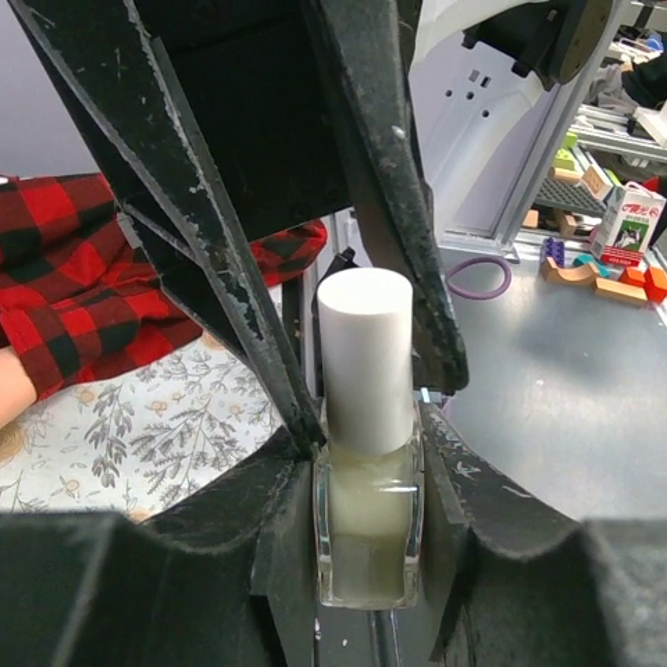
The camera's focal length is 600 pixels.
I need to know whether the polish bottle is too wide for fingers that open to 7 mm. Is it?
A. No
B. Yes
B. Yes
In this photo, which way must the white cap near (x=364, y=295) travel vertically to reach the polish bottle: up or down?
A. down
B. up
A. down
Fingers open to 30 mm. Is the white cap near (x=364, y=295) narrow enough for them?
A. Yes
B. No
A. Yes
